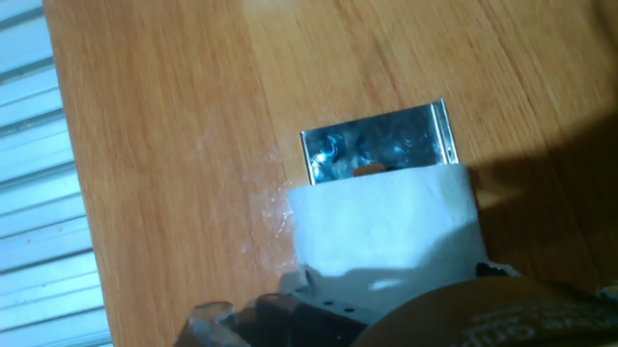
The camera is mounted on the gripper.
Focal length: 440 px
<question>Tell me whether point [15, 128] is closer to the camera than point [583, 170].</question>
<answer>No</answer>
<question>Camera distance of point [58, 321]? (in mm) Reply in plain English.</question>
<answer>Maybe 350 millimetres.</answer>
<question>the camera and point [290, 26] more than 400 millimetres apart?</question>
<answer>No</answer>
<question>What's the camera depth reading for point [405, 54]? (in mm) Reply in plain English.</question>
<answer>Roughly 311 millimetres from the viewpoint.</answer>
<question>How far is point [58, 321] from point [15, 128]? (in mm) Reply in plain English.</question>
<answer>Around 162 millimetres.</answer>
<question>How far off is point [583, 170] from point [290, 26]? (in mm) Reply in plain English.</question>
<answer>Roughly 226 millimetres.</answer>
